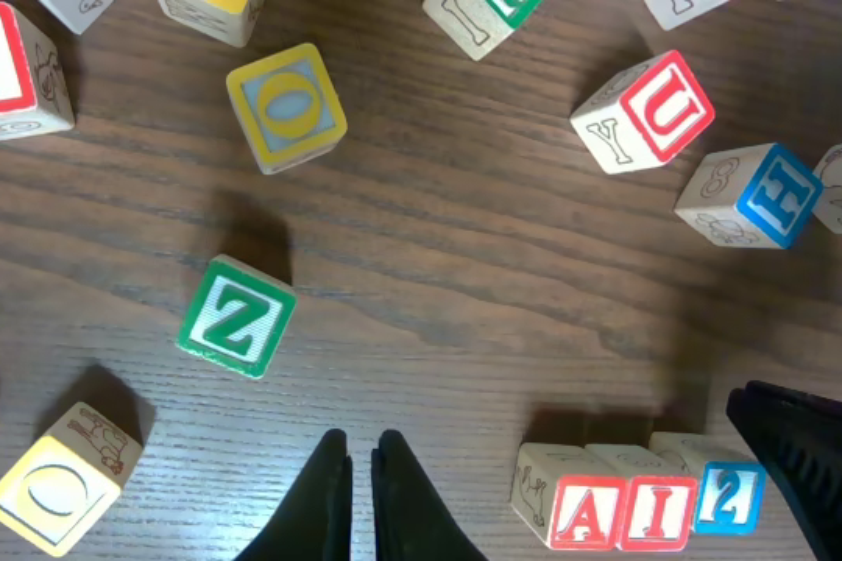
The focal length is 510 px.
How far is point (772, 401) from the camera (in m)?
0.190
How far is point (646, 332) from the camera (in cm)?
22.1
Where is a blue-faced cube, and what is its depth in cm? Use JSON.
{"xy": [750, 195], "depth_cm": 18.8}
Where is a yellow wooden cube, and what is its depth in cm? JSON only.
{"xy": [61, 485], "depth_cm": 15.3}
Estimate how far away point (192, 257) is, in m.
0.183
